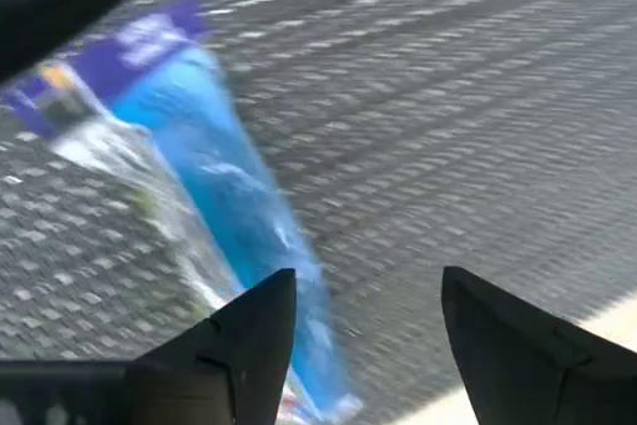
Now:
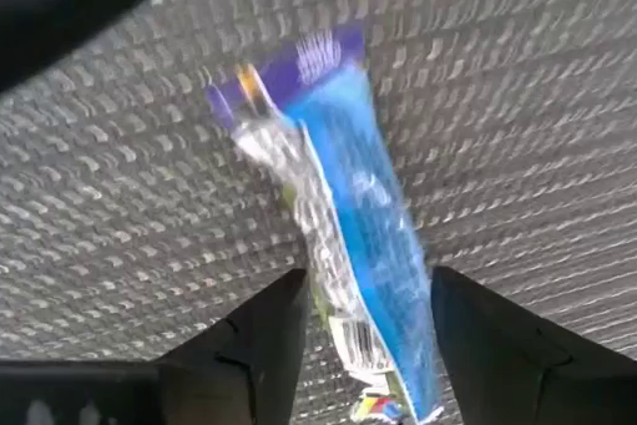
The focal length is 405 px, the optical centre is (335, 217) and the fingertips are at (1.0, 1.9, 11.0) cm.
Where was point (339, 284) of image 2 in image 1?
[218, 286]
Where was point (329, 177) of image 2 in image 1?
[184, 175]
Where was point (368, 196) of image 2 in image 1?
[236, 189]
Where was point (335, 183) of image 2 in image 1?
[193, 181]
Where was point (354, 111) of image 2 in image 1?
[204, 96]
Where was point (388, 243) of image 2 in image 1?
[266, 236]
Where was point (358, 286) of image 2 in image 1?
[238, 285]
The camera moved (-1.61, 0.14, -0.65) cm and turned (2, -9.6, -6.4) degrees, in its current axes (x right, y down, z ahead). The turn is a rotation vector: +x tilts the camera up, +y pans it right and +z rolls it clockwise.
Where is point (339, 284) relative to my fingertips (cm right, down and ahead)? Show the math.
Same point in image 1: (218, 286)
Lens distortion: small
Corrected for the turn = (218, 286) rotated by (-2, 9.6, 6.4) degrees = (281, 289)
Disparity in x = 281 − 339 = -58 px
Pixels from centre = 281 − 335 = -54 px
Depth = (focal length × move right − pixels from centre × move ahead) / disparity = (405 × (-1.61) − (-54) × (-0.65)) / (-58) = (-652.05 − 35.1) / (-58) = -687.15 / (-58) = 11.8 cm
Right of the camera = (x − centre x) × depth / focal length = (339 − 335) × 11.8 / 405 = 0.1 cm
Down from the camera = (y − centre y) × depth / focal length = (284 − 217) × 11.8 / 405 = 2.0 cm
From the fingertips = (right, down, depth) − fingertips = (0.1, 2.0, 11.8) − (1.0, 1.9, 11.0) = (-0.9, 0.1, 0.8) cm
Would closing now pinch that exact spot? maybe
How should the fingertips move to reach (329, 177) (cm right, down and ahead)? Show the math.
Same point in image 1: (184, 175)
Lens distortion: small
Corrected for the turn = (184, 175) rotated by (-2, 9.6, 6.4) degrees = (262, 179)
Disparity in x = 262 − 329 = -67 px
Pixels from centre = 262 − 335 = -73 px
Depth = (focal length × move right − pixels from centre × move ahead) / disparity = (405 × (-1.61) − (-73) × (-0.65)) / (-67) = (-652.05 − 47.45) / (-67) = -699.5 / (-67) = 10.4 cm
Right of the camera = (x − centre x) × depth / focal length = (329 − 335) × 10.4 / 405 = -0.2 cm
Down from the camera = (y − centre y) × depth / focal length = (177 − 217) × 10.4 / 405 = -1.0 cm
From the fingertips = (right, down, depth) − fingertips = (-0.2, -1.0, 10.4) − (1.0, 1.9, 11.0) = (-1.2, -2.9, -0.6) cm
Would closing now pinch that exact spot? no
